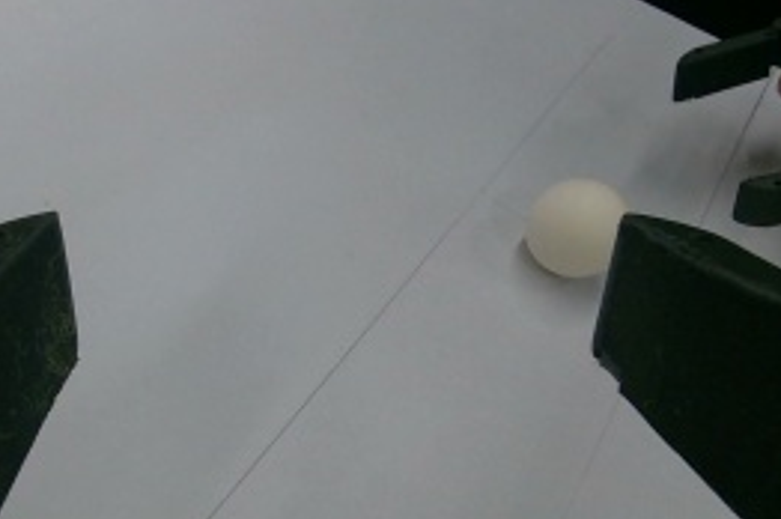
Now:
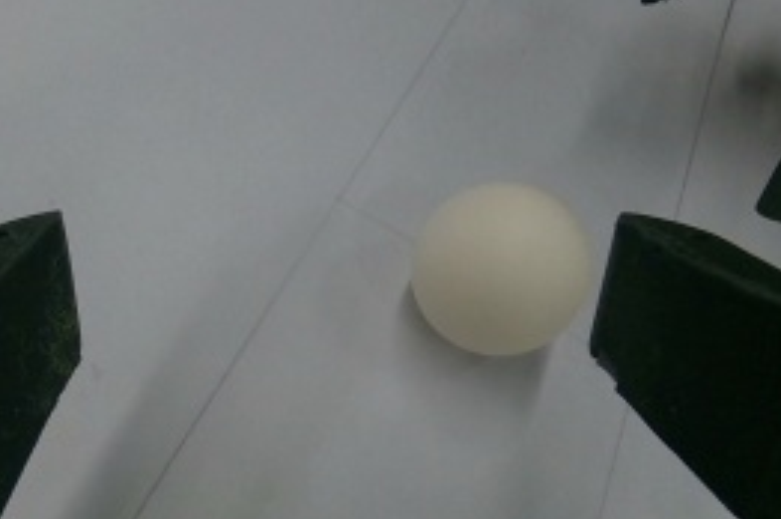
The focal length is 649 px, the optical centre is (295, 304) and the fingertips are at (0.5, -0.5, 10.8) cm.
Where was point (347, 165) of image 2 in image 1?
[486, 175]
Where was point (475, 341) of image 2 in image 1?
[562, 264]
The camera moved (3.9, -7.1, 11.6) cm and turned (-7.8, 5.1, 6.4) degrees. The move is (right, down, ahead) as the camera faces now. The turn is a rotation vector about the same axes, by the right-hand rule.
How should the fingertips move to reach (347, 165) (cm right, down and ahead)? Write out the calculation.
Same point in image 1: (486, 175)
Lens distortion: small
Corrected for the turn = (486, 175) rotated by (7.8, -5.1, -6.4) degrees = (410, 66)
Disparity in y = 66 - 165 = -99 px
Pixels from centre = 66 - 304 = -238 px
Depth = (focal length * move down - pixels from centre * move ahead) / disparity = (649 * (-7.1) - (-238) * 11.6) / (-99) = (-4607.9 - (-2760.8)) / (-99) = -1847.1 / (-99) = 18.7 cm
Right of the camera = (x - centre x) * depth / focal length = (347 - 295) * 18.7 / 649 = 1.5 cm
Down from the camera = (y - centre y) * depth / focal length = (165 - 304) * 18.7 / 649 = -4.0 cm
Offset = (right, down, depth) - fingertips = (1.5, -4.0, 18.7) - (0.5, -0.5, 10.8) = (1.0, -3.5, 7.9) cm
Is that point where the fingertips would close? no
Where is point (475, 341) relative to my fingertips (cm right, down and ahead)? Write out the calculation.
Same point in image 1: (562, 264)
Lens distortion: small
Corrected for the turn = (562, 264) rotated by (7.8, -5.1, -6.4) degrees = (491, 151)
Disparity in y = 151 - 341 = -190 px
Pixels from centre = 151 - 304 = -153 px
Depth = (focal length * move down - pixels from centre * move ahead) / disparity = (649 * (-7.1) - (-153) * 11.6) / (-190) = (-4607.9 - (-1774.8)) / (-190) = -2833.1 / (-190) = 14.9 cm
Right of the camera = (x - centre x) * depth / focal length = (475 - 295) * 14.9 / 649 = 4.1 cm
Down from the camera = (y - centre y) * depth / focal length = (341 - 304) * 14.9 / 649 = 0.8 cm
Offset = (right, down, depth) - fingertips = (4.1, 0.8, 14.9) - (0.5, -0.5, 10.8) = (3.6, 1.3, 4.1) cm
Is that point where the fingertips would close? no
